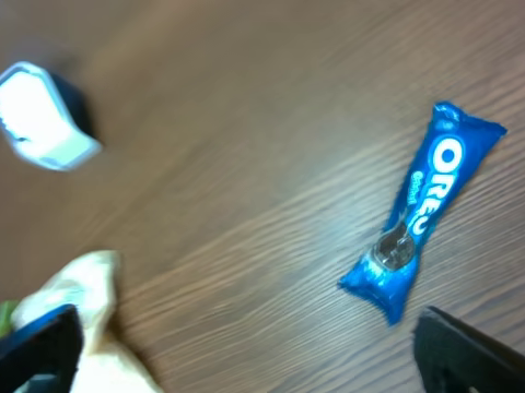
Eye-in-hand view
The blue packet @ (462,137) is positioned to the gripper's right.
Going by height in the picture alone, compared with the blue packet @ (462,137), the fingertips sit lower.
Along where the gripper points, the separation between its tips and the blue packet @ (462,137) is 21 cm.
